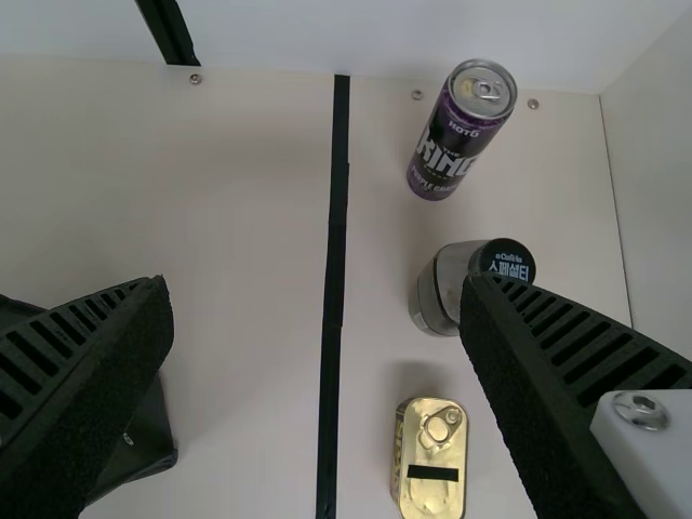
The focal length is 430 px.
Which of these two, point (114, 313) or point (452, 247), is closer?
point (114, 313)

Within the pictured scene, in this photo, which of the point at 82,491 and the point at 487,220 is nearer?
the point at 82,491

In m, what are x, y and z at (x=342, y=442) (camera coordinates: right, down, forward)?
(-0.004, 0.169, 0.388)

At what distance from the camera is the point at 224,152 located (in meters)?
0.460

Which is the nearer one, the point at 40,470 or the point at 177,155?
the point at 40,470

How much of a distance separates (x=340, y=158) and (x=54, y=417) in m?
0.428

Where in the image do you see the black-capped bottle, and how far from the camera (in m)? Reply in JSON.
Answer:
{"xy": [446, 287], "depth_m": 0.309}

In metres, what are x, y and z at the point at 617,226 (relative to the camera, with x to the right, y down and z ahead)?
(0.301, -0.036, 0.468)

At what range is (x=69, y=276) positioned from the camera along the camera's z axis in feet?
1.356

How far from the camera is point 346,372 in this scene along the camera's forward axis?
40.6cm

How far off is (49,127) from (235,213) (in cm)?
22.8

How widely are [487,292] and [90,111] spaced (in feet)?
1.671

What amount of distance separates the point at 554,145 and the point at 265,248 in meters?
0.350

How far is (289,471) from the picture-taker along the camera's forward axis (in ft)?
1.242

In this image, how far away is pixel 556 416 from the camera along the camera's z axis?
6.7 cm

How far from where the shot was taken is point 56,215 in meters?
0.429

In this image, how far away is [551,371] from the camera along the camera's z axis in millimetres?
76

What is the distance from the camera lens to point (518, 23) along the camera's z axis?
0.418 metres
